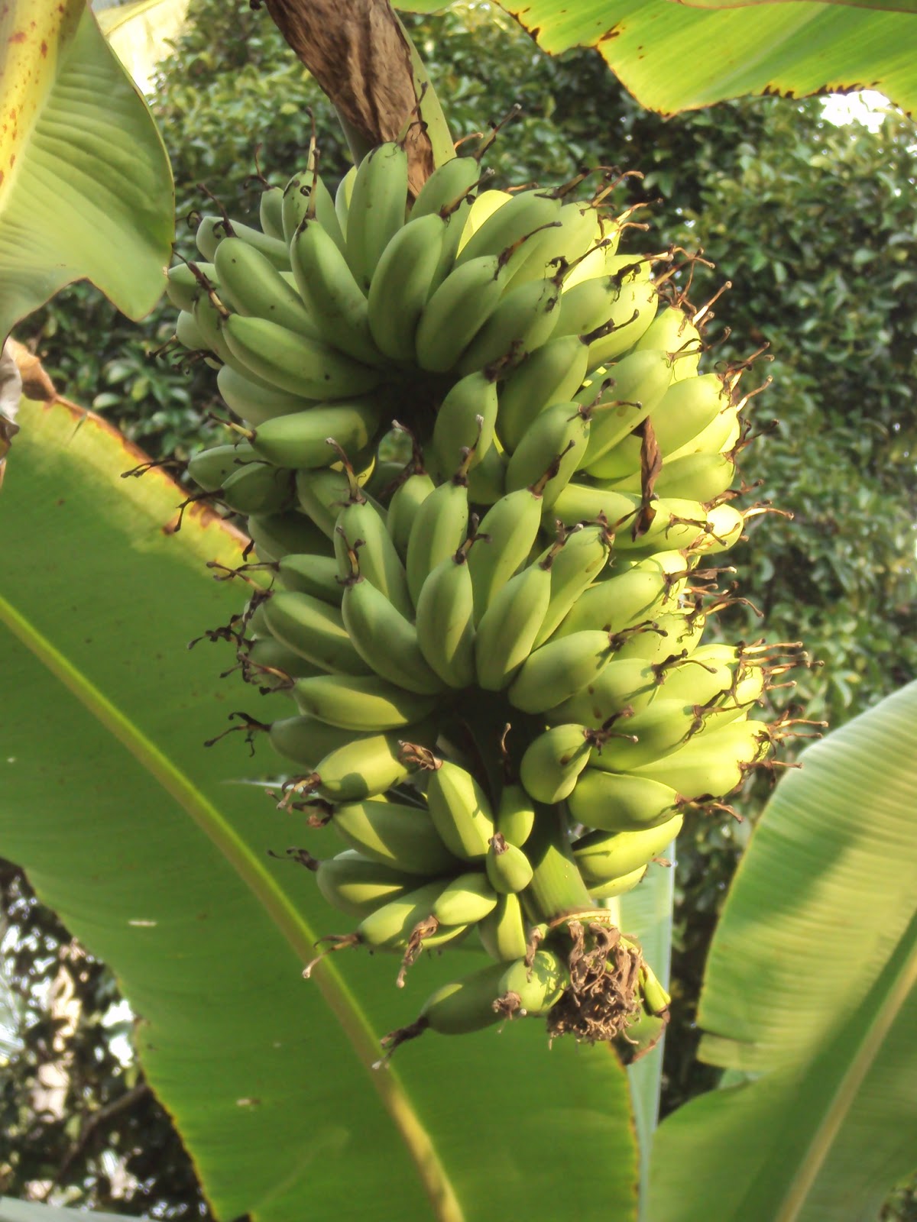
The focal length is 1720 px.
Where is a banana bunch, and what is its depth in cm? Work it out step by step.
Location: (480, 565)
Endpoints: (394, 143), (578, 1036)
Apparent size = sqrt((578 - 394)**2 + (1036 - 143)**2) = 912 px
Physical size ~ 58.6 cm
Distance = focal length * physical size / apparent size = 1720 * 58.6 / 912 = 110.5 cm
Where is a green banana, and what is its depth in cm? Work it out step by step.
Location: (295, 360)
Endpoints: (221, 331), (372, 389)
Apparent size = sqrt((372 - 221)**2 + (389 - 331)**2) = 162 px
Physical size ~ 10.6 cm
Distance = focal length * physical size / apparent size = 1720 * 10.6 / 162 = 112.5 cm
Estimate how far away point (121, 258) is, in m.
1.120
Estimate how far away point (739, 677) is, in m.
1.099
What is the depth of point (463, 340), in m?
1.115
